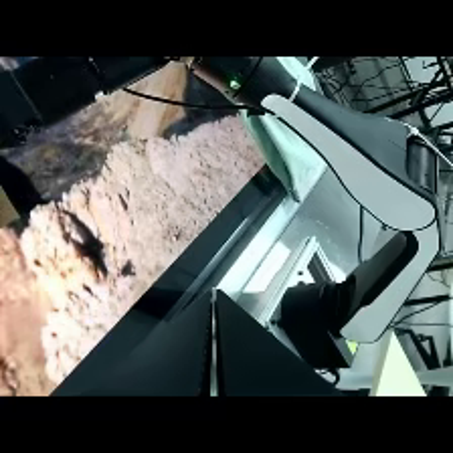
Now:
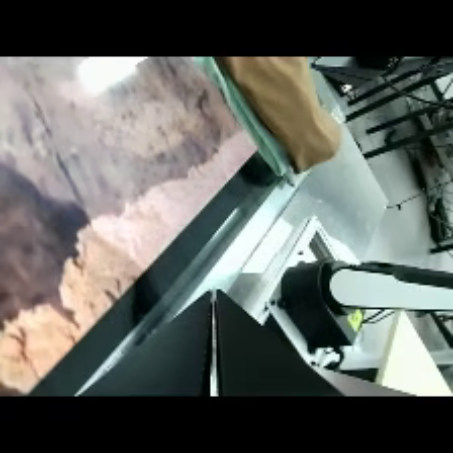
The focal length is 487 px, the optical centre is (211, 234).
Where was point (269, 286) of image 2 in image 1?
[270, 305]
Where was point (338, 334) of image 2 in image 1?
[336, 355]
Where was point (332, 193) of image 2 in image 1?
[330, 214]
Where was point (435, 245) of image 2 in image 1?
hidden
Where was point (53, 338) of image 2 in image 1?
[63, 352]
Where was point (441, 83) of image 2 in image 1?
[427, 110]
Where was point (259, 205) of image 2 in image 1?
[262, 224]
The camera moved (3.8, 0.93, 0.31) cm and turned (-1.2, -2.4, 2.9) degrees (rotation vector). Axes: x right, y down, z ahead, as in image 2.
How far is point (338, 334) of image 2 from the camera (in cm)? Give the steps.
In image 1: (336, 355)
Lens distortion: small
Corrected for the turn = (336, 355) rotated by (1.2, 2.4, -2.9) degrees = (363, 339)
Shift in x = 363 - 338 = 25 px
Pixels from centre = 363 - 211 = 152 px
Depth = (focal length * move right - pixels from centre * move ahead) / shift = (487 * 3.8 - 152 * 0.31) / 25 = (1850.6 - 47.12) / 25 = 1803.48 / 25 = 72.1 cm
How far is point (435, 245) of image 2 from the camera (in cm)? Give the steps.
In image 1: hidden, so can't triangulate
Depth by eye: about 330.1 cm
